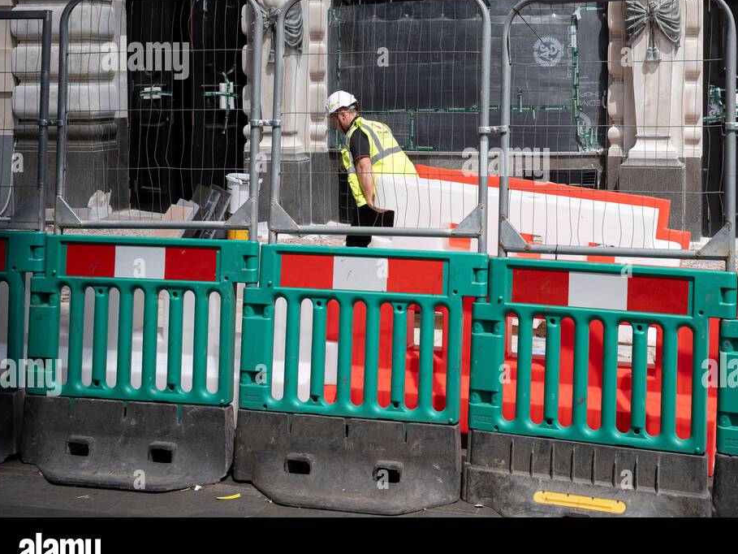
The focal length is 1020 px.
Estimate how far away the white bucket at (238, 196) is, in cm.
879.7
